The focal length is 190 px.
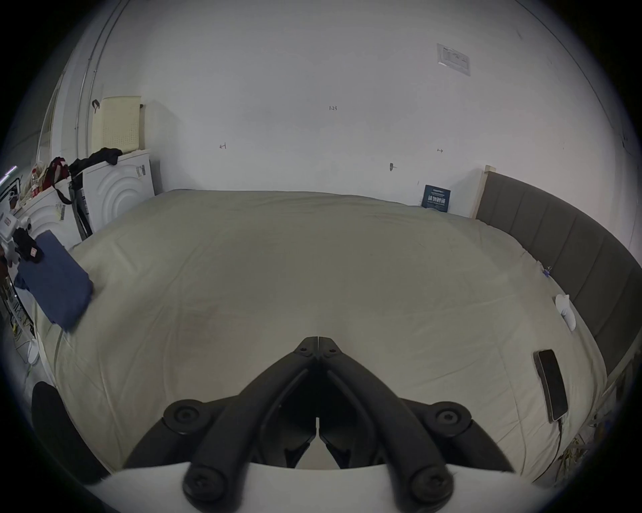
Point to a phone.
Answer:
(551, 384)

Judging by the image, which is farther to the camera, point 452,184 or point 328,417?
point 452,184

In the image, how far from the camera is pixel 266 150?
3.038 feet

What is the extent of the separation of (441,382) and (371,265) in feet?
0.869

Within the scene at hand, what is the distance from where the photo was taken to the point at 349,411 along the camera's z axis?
58 mm

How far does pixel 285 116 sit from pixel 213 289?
0.961 meters

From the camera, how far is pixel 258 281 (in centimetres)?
33.0

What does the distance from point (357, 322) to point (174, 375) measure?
0.886 feet

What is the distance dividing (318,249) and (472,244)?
545 mm

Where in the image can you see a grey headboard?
(561, 250)

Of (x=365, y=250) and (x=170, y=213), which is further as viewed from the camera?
(x=170, y=213)

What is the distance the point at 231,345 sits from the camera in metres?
0.218

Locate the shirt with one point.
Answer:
(56, 282)

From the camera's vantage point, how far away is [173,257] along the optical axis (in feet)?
1.184

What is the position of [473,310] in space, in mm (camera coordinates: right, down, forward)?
(301, 106, 287)

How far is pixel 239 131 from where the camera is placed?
87.2 centimetres

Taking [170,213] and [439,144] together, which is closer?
[170,213]

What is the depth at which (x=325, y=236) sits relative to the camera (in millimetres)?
499

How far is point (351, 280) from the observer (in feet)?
1.157

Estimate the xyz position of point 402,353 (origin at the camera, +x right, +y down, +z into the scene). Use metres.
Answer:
(0.113, 0.134, 0.227)
